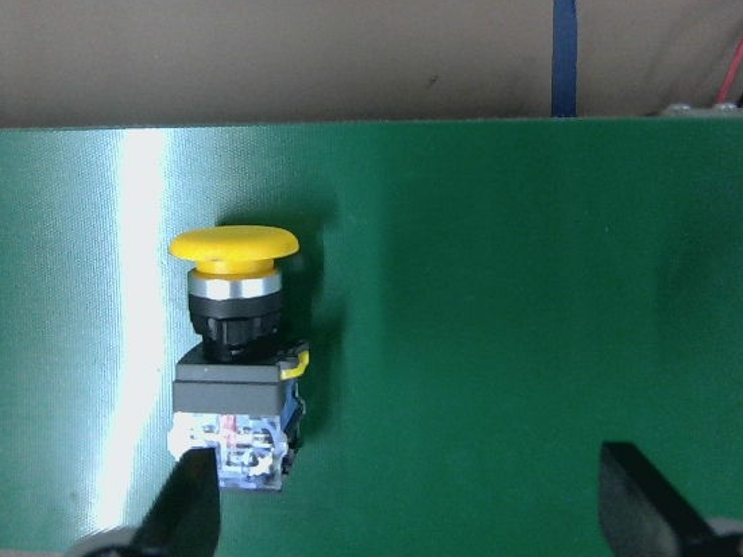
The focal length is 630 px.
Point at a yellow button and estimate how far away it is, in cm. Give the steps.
Pixel: (228, 252)
Endpoints: (170, 252), (294, 252)
Span in pixels = 294 - 170 = 124 px
Physical span ~ 3.8 cm
Distance = focal length * physical span / span in pixels = 630 * 3.8 / 124 = 19.3 cm
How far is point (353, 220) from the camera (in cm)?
20.9
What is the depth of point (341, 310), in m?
0.211
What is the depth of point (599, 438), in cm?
20.6
